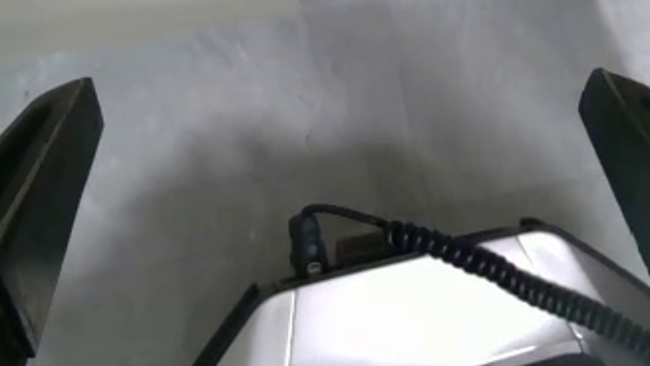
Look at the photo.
### Let me know the depth of the spot at pixel (124, 321). Report lengths in cm. Leave out the unit.
68.3

### What's the depth of the spot at pixel (42, 26) in this frame? Report lengths in cm. Leave out the unit.
50.3

### Determine whether the spot at pixel (241, 178) or the spot at pixel (547, 337) is closer to the camera.
spot at pixel (547, 337)

### Give me the depth of the spot at pixel (213, 160). Report lengths in cm. Leave out the unit.
70.1

### How far is the spot at pixel (118, 10) from where the picture was taken? Report lengths in cm. Leave out the unit.
50.3

